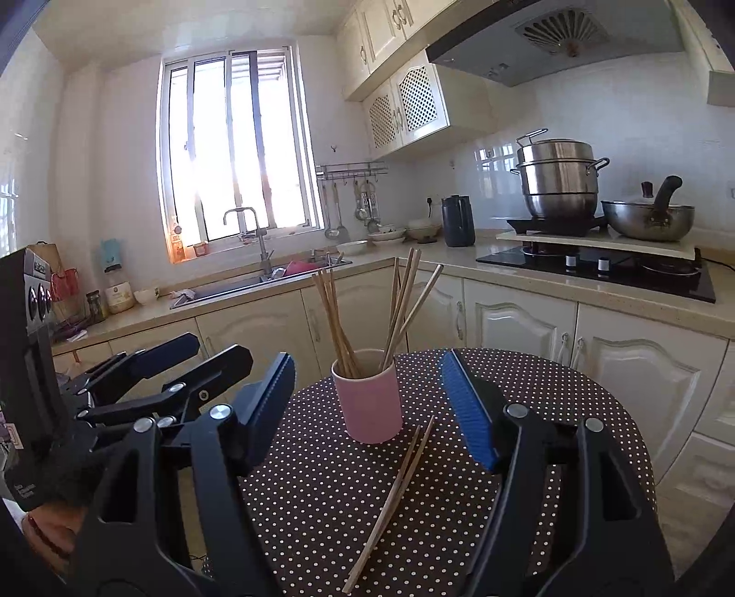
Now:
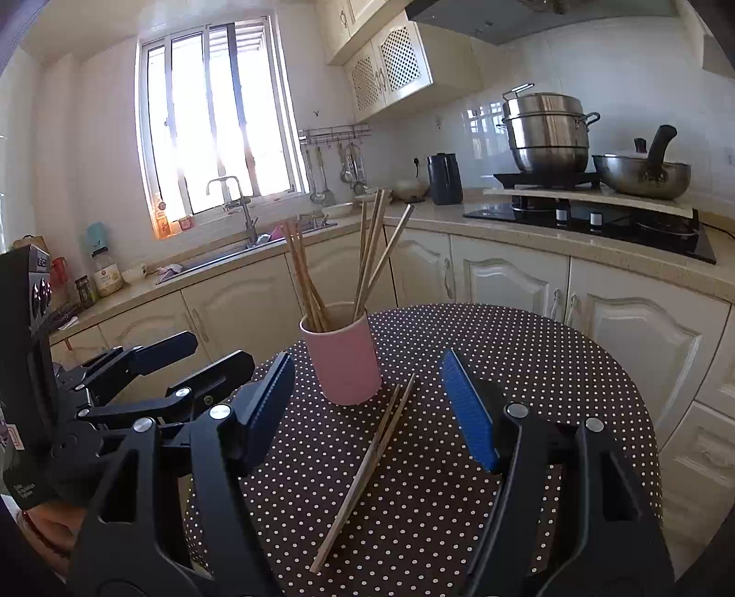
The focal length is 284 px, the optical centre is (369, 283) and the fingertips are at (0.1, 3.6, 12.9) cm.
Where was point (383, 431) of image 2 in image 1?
[406, 467]
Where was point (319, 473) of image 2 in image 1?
[347, 505]
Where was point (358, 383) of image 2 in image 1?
[381, 423]
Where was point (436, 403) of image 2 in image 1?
[454, 442]
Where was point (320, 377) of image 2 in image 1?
[346, 417]
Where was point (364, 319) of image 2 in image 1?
[392, 368]
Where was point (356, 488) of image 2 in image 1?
[383, 518]
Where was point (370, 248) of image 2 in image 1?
[402, 303]
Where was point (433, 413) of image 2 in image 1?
[452, 452]
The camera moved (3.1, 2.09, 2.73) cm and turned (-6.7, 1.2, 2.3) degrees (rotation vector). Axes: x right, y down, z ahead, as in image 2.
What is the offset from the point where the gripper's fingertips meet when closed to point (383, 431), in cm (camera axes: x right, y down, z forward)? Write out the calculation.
Match in image 1: (406, 467)
Lens distortion: too large to triangulate
Depth by eye ≈ 28.3 cm
Right of the camera ≈ 1.6 cm
Down from the camera ≈ 16.4 cm
Offset = (right, down, depth) - fingertips = (1.6, 16.4, 28.3) - (0.1, 3.6, 12.9) = (1.5, 12.8, 15.4) cm
Would the fingertips close on that exact spot? no
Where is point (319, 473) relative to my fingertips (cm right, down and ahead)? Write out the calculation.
Match in image 1: (347, 505)
Lens distortion: too large to triangulate
Depth by eye ≈ 24.0 cm
Right of the camera ≈ -5.0 cm
Down from the camera ≈ 19.6 cm
Offset = (right, down, depth) - fingertips = (-5.0, 19.6, 24.0) - (0.1, 3.6, 12.9) = (-5.1, 16.0, 11.1) cm
Would the fingertips close on that exact spot? no
